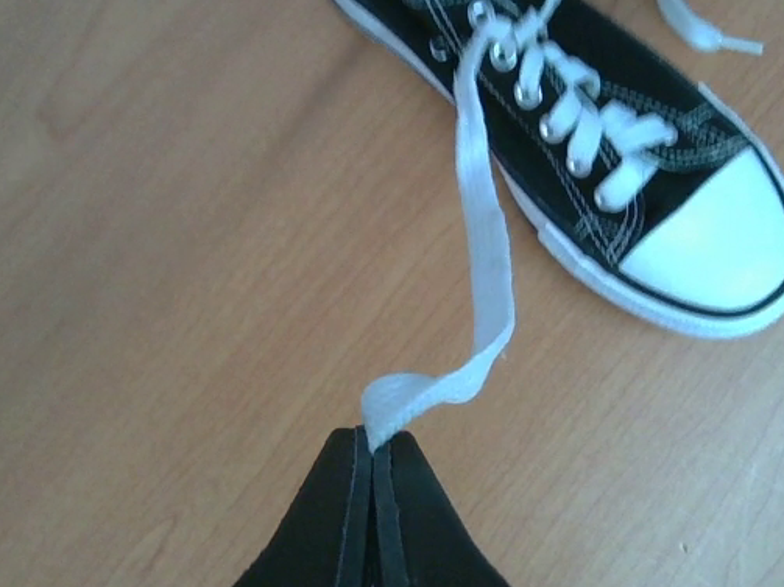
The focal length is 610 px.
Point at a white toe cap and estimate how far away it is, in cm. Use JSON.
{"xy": [719, 254], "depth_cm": 22.2}
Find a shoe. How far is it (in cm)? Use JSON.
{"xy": [642, 181], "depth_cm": 22.5}
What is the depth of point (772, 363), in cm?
25.5
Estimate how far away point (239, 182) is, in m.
0.29
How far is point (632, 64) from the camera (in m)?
0.25
